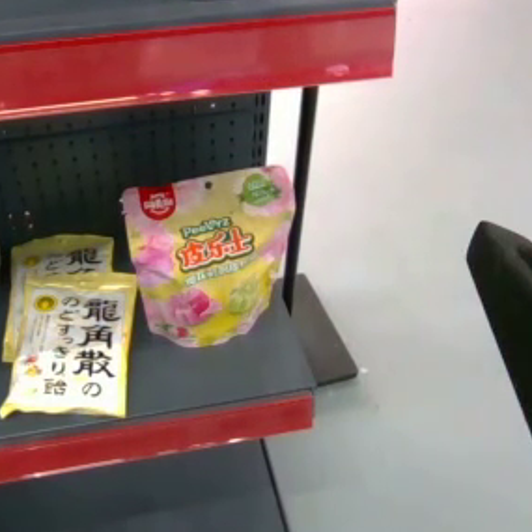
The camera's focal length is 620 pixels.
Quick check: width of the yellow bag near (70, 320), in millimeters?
Roughly 125 millimeters

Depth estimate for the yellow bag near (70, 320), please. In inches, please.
Roughly 28.6 inches

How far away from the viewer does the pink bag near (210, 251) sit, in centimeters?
Roughly 65.5 centimeters

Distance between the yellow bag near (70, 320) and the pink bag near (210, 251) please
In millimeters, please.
Roughly 194 millimeters

